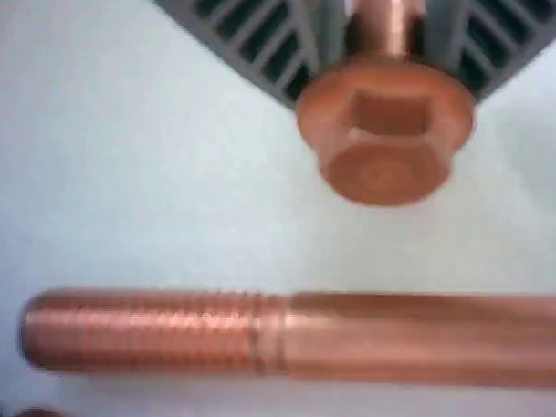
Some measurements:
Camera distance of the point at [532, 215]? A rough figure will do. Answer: Looking through the camera, the point at [532, 215] is about 12 cm away.
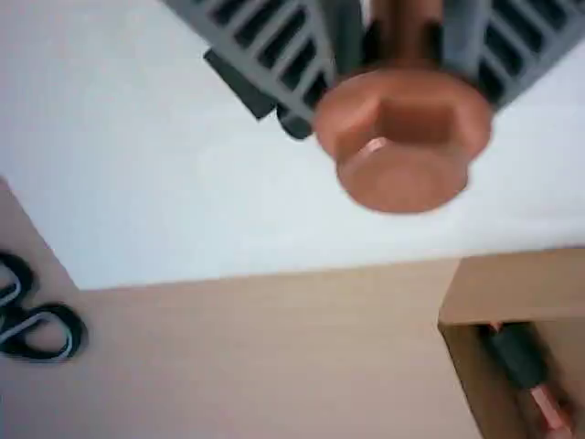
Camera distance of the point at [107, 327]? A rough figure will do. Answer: Looking through the camera, the point at [107, 327] is about 24 cm away.
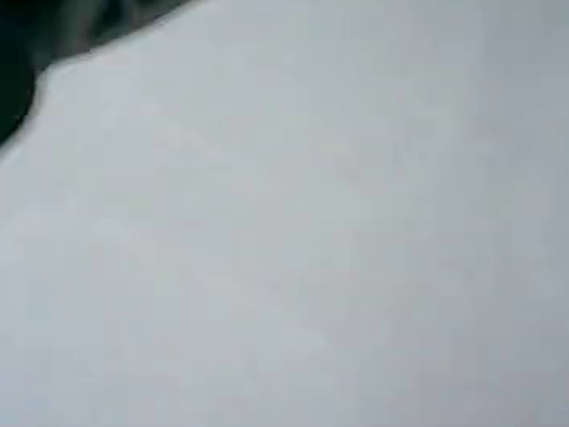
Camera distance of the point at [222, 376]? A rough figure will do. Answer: Looking through the camera, the point at [222, 376] is about 23 cm away.
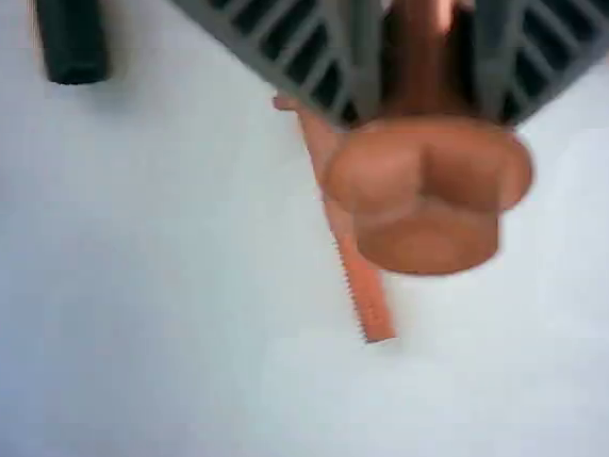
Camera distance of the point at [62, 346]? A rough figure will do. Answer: Looking through the camera, the point at [62, 346] is about 25 cm away.
